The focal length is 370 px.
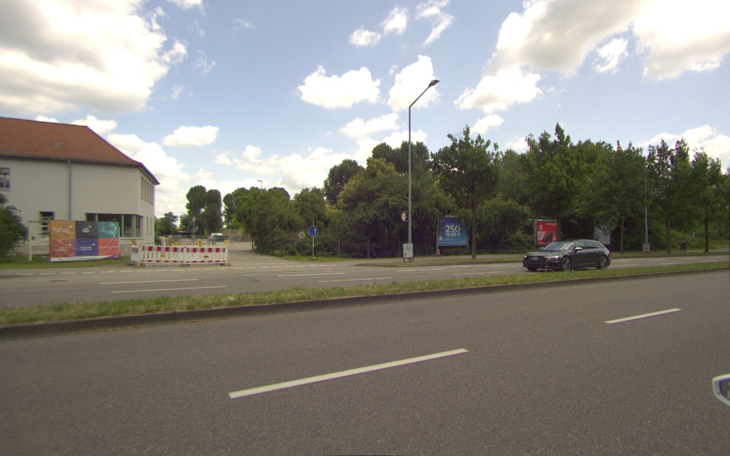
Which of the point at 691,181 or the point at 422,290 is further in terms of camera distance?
the point at 691,181

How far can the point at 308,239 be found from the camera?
33431 mm

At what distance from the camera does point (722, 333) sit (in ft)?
18.6

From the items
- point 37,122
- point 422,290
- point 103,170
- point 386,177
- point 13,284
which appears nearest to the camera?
point 422,290

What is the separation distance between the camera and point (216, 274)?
1422 centimetres

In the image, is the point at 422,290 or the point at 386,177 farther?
the point at 386,177

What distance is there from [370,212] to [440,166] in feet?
22.3

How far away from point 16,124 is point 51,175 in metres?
8.27

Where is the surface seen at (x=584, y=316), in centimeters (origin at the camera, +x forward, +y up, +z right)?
(661, -146, 382)

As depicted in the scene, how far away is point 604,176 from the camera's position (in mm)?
37082

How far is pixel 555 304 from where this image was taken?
301 inches

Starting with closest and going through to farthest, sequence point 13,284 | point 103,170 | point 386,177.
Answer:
1. point 13,284
2. point 386,177
3. point 103,170

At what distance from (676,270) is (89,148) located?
146 feet

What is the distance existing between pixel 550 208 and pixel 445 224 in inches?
364

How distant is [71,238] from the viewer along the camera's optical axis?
24266 millimetres

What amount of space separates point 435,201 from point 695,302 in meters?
27.3

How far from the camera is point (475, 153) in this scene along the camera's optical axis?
83.9 ft

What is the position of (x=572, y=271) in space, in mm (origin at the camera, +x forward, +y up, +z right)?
(11649, -1234, 6372)

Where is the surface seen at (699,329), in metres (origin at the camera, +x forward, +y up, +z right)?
(5.83, -1.48, 5.16)

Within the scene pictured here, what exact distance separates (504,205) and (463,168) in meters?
11.5

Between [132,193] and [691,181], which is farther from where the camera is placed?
[691,181]

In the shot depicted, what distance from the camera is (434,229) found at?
102 feet

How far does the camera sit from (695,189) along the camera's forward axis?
38.8m
